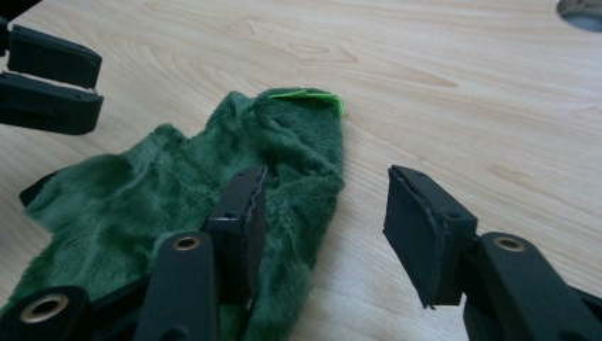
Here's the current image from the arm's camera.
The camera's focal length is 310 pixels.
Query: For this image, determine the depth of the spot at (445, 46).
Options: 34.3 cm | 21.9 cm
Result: 21.9 cm
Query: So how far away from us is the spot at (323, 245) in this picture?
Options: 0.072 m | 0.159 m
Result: 0.159 m
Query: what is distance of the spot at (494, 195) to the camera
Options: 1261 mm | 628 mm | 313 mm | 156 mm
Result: 156 mm
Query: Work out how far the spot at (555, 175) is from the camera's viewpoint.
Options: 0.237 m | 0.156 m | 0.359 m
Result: 0.156 m
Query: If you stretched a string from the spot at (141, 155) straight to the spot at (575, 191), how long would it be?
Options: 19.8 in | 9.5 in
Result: 9.5 in
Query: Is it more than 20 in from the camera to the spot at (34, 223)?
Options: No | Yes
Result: No
